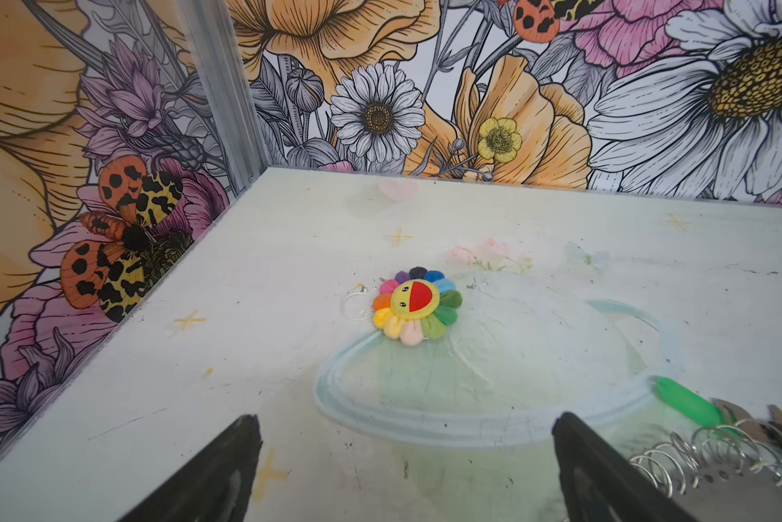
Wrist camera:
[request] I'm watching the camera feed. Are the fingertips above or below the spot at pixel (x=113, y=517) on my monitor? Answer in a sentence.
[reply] In the image, the fingertips are above the spot at pixel (x=113, y=517).
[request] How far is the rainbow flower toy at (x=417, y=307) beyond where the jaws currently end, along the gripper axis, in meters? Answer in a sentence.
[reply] Along the gripper's pointing direction, the rainbow flower toy at (x=417, y=307) lies ahead of the fingertips by 0.132 m.
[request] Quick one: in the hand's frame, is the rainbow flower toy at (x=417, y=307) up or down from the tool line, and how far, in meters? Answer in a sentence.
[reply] The up/down move of the end effector in its own frame that lines it up with the rainbow flower toy at (x=417, y=307) is 0.047 m down.
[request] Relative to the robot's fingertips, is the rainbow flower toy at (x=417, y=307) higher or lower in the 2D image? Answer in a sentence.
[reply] In the 2D image, the rainbow flower toy at (x=417, y=307) appears higher than the robot's fingertips.
